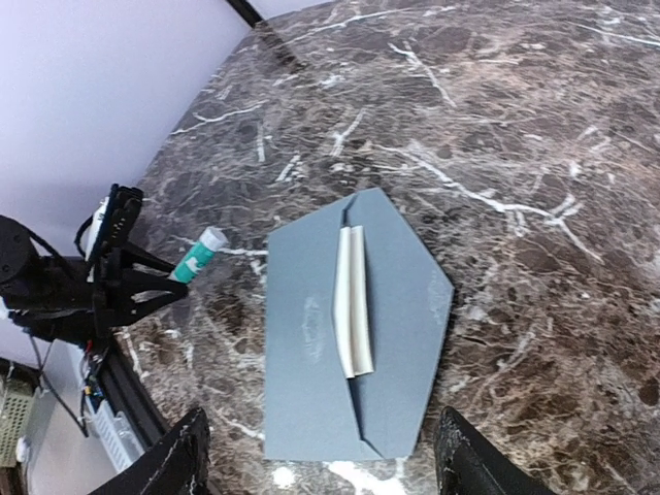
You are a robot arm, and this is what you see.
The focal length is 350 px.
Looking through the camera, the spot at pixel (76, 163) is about 23 inches away.
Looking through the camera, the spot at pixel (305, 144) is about 16 inches away.
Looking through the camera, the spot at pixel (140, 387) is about 15 inches away.
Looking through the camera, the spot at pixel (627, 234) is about 7 inches away.
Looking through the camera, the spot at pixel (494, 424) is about 7 inches away.
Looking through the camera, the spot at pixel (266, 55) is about 23 inches away.
